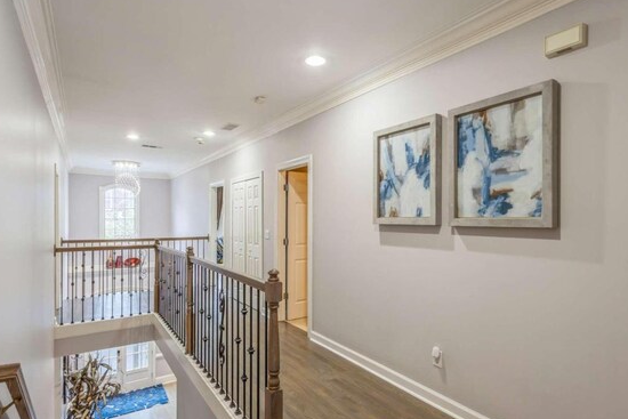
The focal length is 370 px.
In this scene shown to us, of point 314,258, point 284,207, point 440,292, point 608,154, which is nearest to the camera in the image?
point 608,154

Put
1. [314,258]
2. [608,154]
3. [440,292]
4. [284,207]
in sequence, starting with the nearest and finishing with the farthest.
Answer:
[608,154] < [440,292] < [314,258] < [284,207]

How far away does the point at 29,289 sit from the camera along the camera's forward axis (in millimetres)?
2401

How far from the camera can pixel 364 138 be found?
3246 mm

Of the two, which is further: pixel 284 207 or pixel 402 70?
pixel 284 207

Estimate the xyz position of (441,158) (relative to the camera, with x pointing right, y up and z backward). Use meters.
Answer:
(0.89, 0.36, -2.56)

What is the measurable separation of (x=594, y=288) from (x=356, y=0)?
201cm

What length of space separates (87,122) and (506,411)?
548 centimetres

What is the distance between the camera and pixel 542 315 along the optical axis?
2010 millimetres

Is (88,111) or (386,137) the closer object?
(386,137)

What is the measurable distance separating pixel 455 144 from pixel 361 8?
104 centimetres

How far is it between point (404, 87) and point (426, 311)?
1.71 metres

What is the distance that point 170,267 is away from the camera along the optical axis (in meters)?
4.37

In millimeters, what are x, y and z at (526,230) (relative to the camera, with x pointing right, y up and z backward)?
(1211, -117, -2082)

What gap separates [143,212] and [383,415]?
8775 mm

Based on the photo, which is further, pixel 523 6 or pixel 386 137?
pixel 386 137

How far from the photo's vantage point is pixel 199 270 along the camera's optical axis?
11.1 ft

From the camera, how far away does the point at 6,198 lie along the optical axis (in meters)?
1.81

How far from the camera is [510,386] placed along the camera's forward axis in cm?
214

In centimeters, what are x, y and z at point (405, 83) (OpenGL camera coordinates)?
(72, 98, -286)

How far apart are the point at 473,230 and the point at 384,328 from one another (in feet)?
3.79

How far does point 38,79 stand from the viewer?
2822 millimetres

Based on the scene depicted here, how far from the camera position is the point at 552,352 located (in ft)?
6.45
